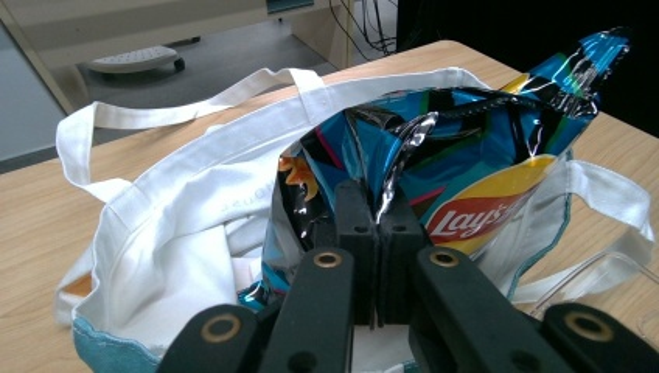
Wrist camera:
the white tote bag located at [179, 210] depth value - 0.26m
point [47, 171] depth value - 0.35m
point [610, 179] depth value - 0.19m
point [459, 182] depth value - 0.11m
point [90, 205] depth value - 0.32m
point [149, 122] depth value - 0.38m
